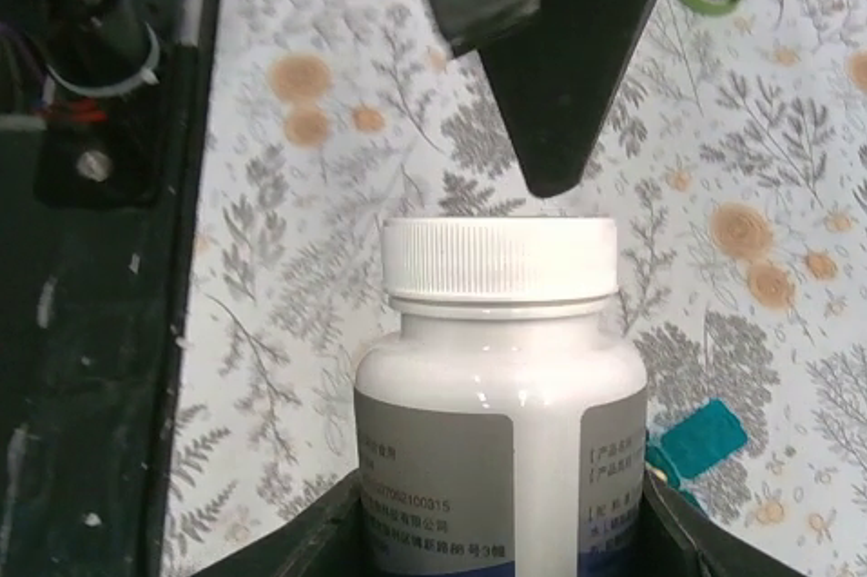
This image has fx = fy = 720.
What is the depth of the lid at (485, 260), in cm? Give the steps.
Actual size ≈ 3.6 cm
Opposite edges: (383, 260), (615, 260)
Apparent size = 615 − 383 = 232 px
Depth = focal length × actual size ÷ apparent size = 720 × 3.6 ÷ 232 = 11.2 cm
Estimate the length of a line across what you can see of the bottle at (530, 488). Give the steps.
Actual size ≈ 4.6 cm
Opposite edges: (361, 488), (641, 488)
Apparent size = 641 − 361 = 280 px
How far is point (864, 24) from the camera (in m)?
0.53
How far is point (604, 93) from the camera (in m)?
0.18
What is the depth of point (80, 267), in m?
0.41
